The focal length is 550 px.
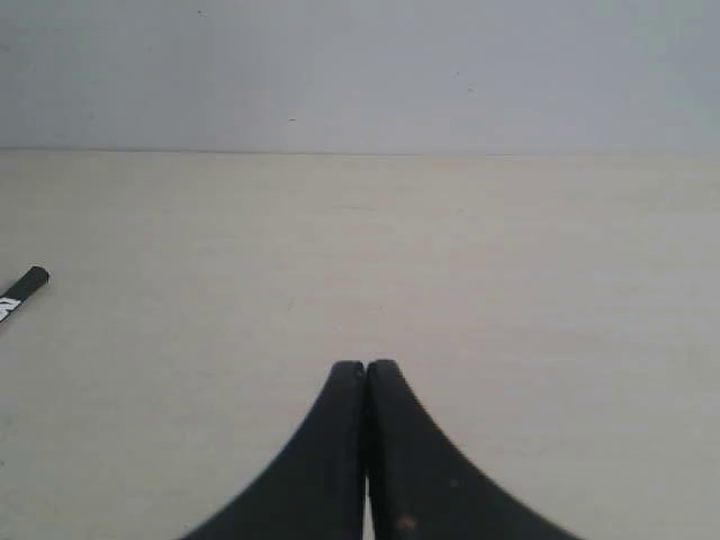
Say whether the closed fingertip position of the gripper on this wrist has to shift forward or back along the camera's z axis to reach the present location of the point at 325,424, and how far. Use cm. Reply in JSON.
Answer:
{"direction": "back", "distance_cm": 3.1}

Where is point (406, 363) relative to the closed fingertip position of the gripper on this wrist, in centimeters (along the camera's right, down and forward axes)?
(2.8, 3.8, 22.1)

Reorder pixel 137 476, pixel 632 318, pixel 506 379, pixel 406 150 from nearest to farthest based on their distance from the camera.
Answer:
pixel 137 476 < pixel 506 379 < pixel 632 318 < pixel 406 150

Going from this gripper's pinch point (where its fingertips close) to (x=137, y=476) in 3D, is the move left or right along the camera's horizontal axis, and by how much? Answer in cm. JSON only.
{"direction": "left", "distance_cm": 11.6}

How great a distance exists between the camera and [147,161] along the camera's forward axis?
2.101 ft

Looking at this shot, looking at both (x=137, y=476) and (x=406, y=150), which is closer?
(x=137, y=476)

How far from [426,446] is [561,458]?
257 millimetres

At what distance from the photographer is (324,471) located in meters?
0.076

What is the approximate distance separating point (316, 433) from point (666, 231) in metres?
0.507

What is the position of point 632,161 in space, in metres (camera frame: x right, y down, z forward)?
(0.309, -0.097, 0.630)

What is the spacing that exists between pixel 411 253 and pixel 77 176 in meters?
0.382

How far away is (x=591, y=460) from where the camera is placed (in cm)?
30.2

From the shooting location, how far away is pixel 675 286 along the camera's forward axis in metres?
0.437

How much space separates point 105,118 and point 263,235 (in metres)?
0.286

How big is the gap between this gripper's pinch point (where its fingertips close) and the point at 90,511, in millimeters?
224

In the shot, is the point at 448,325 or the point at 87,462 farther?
the point at 448,325

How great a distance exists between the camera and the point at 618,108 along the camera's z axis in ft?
2.023

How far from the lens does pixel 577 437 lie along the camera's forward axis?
1.036 feet

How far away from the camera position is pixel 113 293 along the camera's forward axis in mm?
429

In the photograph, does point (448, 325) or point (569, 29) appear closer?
point (448, 325)

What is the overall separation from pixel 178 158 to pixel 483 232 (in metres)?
0.364

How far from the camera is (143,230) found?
1.672ft

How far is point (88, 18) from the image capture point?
0.593 meters

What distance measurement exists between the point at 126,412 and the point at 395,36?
1.472 ft

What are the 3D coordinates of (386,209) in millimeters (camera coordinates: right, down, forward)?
(27, -37, 543)

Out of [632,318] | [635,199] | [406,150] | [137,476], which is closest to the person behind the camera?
[137,476]

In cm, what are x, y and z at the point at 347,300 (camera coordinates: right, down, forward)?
(-0.9, 4.1, 42.2)
